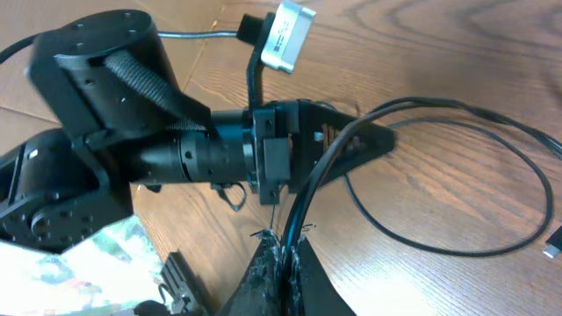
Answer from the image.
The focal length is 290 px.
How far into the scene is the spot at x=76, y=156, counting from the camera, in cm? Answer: Roughly 19.3 cm from the viewpoint.
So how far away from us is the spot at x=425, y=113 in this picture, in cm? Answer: It's about 39.5 cm away.
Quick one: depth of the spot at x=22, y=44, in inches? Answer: Roughly 11.0 in.
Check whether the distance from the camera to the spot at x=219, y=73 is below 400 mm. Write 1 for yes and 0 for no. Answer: 0
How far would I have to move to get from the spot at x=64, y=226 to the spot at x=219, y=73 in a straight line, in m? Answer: Looks like 0.687 m.
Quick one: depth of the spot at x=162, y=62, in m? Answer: I'd say 0.167 m.
